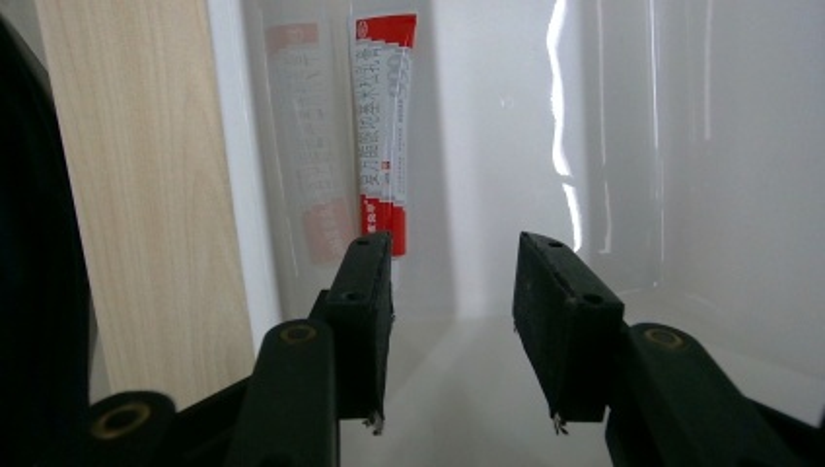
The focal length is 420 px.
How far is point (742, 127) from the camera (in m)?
0.218
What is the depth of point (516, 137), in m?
0.217
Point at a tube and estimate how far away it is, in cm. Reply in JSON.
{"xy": [384, 137], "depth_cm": 20.0}
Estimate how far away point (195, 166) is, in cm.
21.9
